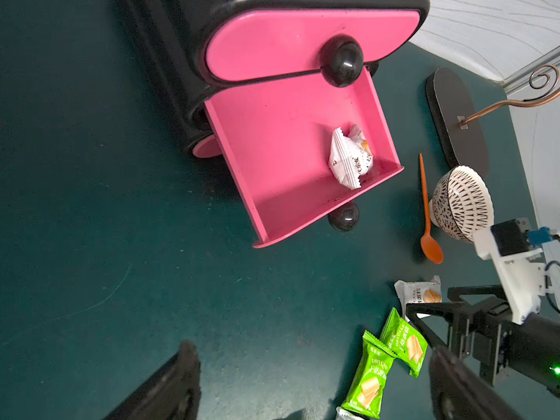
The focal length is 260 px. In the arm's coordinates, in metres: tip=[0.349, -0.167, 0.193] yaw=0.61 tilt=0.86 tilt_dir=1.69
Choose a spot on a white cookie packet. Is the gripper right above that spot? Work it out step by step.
White cookie packet: pixel (351, 158)
Spot straight below the gripper: (228, 318)
Gap right in the image ≈ 0.079 m
Gap up in the image ≈ 0.131 m
Image right, in the arm's axes = (cos(yaw), sin(yaw)) = (cos(0.61), sin(0.61)) = (0.820, 0.573)
Image up, in the arm's axes = (-sin(yaw), cos(yaw)) = (-0.573, 0.820)
Move = gap right · image right + gap up · image up = 0.079 · (0.820, 0.573) + 0.131 · (-0.573, 0.820) = (-0.010, 0.153) m
New position = tip + move = (0.349, -0.167) + (-0.010, 0.153) = (0.339, -0.014) m
Distance to move = √((-0.010)² + 0.153²) = 0.153 m
Lined up (within 0.02 m)? 0.153 ≥ 0.02, so no
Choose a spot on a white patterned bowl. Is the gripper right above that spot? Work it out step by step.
White patterned bowl: pixel (461, 206)
Spot straight below the gripper: (228, 318)
Gap right in the image ≈ 0.360 m
Gap up in the image ≈ 0.150 m
Image right, in the arm's axes = (cos(yaw), sin(yaw)) = (cos(0.61), sin(0.61)) = (0.820, 0.573)
Image up, in the arm's axes = (-sin(yaw), cos(yaw)) = (-0.573, 0.820)
Move = gap right · image right + gap up · image up = 0.360 · (0.820, 0.573) + 0.150 · (-0.573, 0.820) = (0.209, 0.329) m
New position = tip + move = (0.349, -0.167) + (0.209, 0.329) = (0.558, 0.162) m
Distance to move = √(0.209² + 0.329²) = 0.390 m
Lined up (within 0.02 m)? 0.390 ≥ 0.02, so no
